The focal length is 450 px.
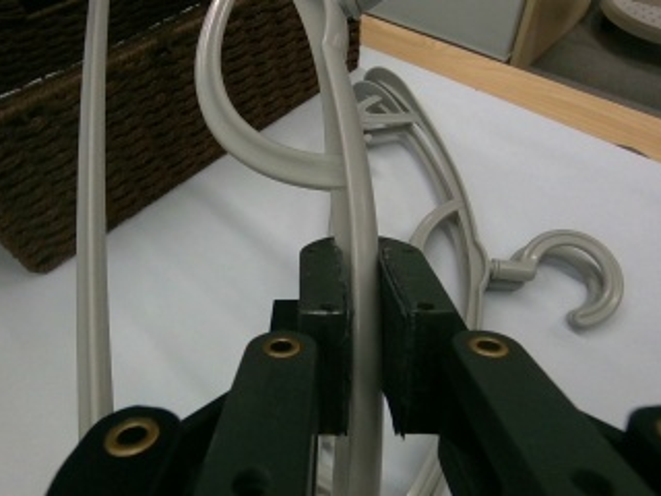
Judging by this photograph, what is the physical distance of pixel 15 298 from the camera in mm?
315

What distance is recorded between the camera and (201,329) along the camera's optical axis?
294 mm

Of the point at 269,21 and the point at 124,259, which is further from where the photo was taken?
the point at 269,21

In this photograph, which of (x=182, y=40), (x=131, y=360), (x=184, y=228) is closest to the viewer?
(x=131, y=360)

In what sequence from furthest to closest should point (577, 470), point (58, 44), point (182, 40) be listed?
point (58, 44)
point (182, 40)
point (577, 470)

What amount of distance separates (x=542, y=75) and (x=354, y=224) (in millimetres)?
1712

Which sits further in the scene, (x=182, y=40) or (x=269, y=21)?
(x=269, y=21)

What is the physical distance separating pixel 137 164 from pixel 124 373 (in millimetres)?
156

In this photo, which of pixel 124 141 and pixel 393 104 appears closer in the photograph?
pixel 124 141

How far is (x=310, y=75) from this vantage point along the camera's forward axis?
43.3cm

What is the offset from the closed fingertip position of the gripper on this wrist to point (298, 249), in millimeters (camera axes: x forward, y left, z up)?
(222, 29, 6)

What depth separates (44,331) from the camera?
29.7 cm

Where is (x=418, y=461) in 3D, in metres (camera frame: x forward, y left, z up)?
(0.240, -0.047, -0.114)

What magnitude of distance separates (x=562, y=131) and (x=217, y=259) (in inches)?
12.64

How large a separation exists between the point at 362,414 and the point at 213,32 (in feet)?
0.44

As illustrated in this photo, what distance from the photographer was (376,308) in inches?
3.24

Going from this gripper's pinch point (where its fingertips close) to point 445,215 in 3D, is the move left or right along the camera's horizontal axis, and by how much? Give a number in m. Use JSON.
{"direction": "right", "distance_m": 0.076}

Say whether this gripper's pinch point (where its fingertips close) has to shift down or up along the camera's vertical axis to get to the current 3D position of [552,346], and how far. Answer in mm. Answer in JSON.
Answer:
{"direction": "down", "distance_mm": 54}

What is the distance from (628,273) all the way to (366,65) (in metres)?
0.33

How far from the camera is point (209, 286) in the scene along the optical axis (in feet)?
1.04

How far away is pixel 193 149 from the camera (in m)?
0.37

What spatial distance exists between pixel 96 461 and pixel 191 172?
0.36 meters

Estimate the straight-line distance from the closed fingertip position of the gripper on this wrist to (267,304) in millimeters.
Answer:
200

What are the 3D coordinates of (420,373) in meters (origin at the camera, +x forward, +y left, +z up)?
(0.072, -0.014, -0.020)

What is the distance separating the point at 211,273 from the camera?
32.3cm

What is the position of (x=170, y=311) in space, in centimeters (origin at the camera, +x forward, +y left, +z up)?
(30.4, 11.0, -4.3)

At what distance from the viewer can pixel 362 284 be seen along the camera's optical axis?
3.23 inches
